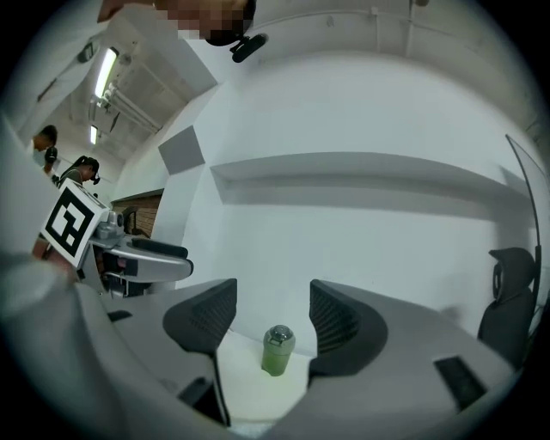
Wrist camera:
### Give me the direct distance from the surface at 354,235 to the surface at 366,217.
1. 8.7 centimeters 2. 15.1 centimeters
1. 8.7 centimeters

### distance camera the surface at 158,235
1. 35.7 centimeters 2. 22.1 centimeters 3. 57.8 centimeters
3. 57.8 centimeters

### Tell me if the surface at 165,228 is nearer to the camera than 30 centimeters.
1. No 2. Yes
1. No

